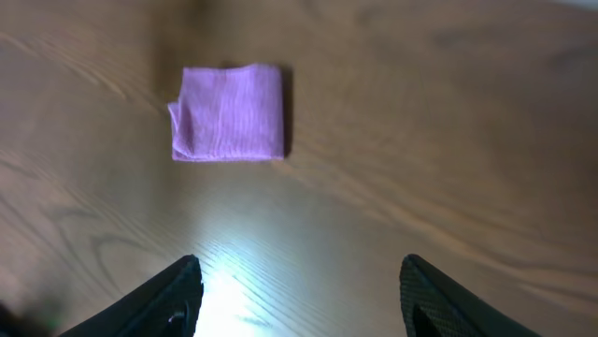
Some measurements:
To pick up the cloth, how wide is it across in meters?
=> approximately 0.149 m
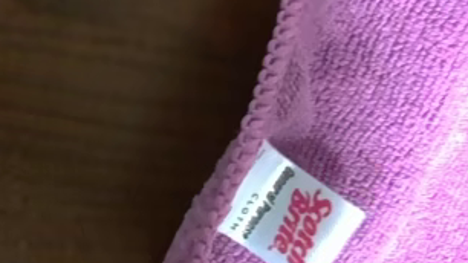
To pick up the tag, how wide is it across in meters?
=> approximately 0.020 m
